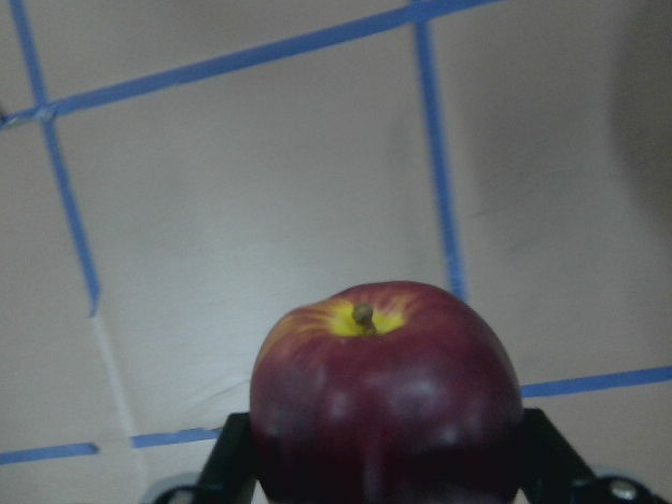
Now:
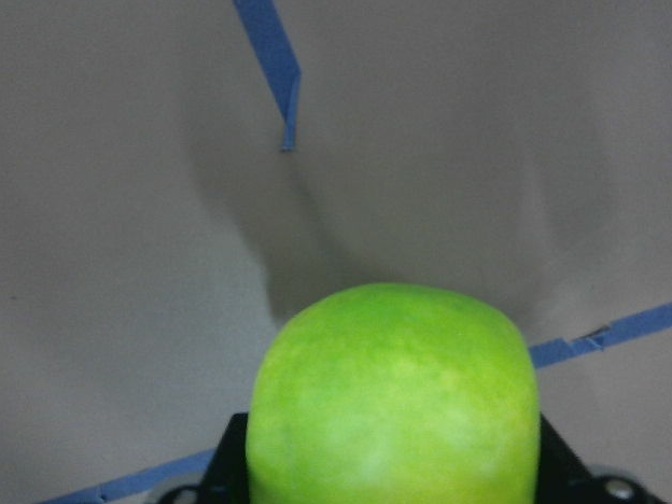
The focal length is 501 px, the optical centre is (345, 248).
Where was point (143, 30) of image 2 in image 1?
[44, 260]
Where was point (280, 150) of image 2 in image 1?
[89, 315]
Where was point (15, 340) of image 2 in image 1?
out of view
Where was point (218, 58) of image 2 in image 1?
[70, 276]
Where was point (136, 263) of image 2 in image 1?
[24, 348]
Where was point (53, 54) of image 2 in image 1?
[9, 261]
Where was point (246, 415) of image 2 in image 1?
on the gripper
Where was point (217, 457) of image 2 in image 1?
on the gripper
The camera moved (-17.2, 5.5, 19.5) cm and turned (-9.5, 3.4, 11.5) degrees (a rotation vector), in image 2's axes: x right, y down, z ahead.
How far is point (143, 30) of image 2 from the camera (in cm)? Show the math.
Same point in image 1: (44, 260)
Lens distortion: small
Without the rotation = (44, 260) rotated by (9.5, -3.4, -11.5) degrees = (3, 241)
Shift in y = 241 - 30 = 211 px
Pixels from centre = 241 - 248 = -7 px
Depth = (focal length × move down - pixels from centre × move ahead) / shift = (501 × 5.5 - (-7) × 19.5) / 211 = (2755.5 - (-136.5)) / 211 = 2892 / 211 = 13.7 cm
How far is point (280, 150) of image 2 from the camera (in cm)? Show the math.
Same point in image 1: (89, 315)
Lens distortion: small
Without the rotation = (89, 315) rotated by (9.5, -3.4, -11.5) degrees = (66, 286)
Shift in x = 66 - 280 = -214 px
Pixels from centre = 66 - 345 = -279 px
Depth = (focal length × move right - pixels from centre × move ahead) / shift = (501 × (-17.2) - (-279) × 19.5) / (-214) = (-8617.2 - (-5440.5)) / (-214) = -3176.7 / (-214) = 14.8 cm
